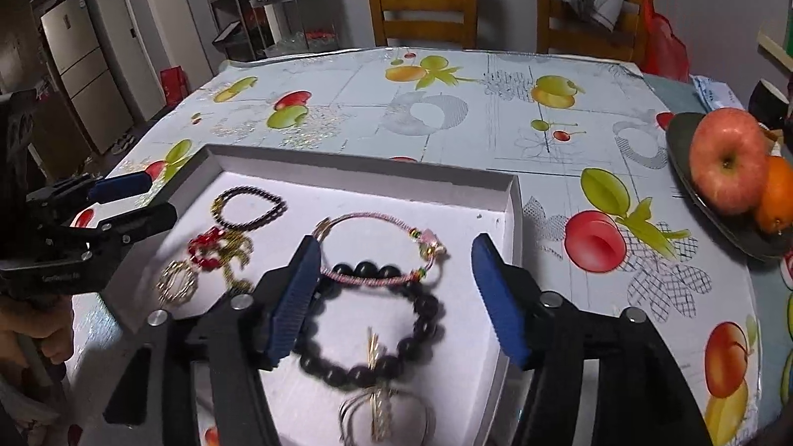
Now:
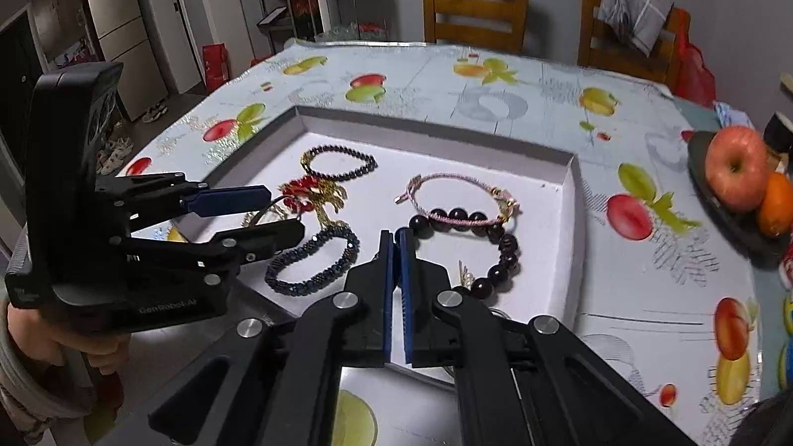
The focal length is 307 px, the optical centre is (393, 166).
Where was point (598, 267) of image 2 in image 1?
hidden
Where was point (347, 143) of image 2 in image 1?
[259, 181]
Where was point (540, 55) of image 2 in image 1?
[493, 43]
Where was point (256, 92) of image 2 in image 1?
[186, 126]
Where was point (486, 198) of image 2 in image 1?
[405, 242]
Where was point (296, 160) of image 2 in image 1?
[207, 209]
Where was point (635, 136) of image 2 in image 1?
[601, 130]
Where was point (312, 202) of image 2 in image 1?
[219, 258]
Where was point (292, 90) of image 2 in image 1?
[218, 120]
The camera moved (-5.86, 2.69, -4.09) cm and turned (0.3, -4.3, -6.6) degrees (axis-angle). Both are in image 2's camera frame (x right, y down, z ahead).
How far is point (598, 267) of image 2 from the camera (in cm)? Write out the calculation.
Same point in image 1: hidden, so can't triangulate
Depth ≈ 18.0 cm
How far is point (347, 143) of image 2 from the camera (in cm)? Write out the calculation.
Same point in image 1: (259, 181)
Lens distortion: too large to triangulate
Depth ≈ 32.3 cm
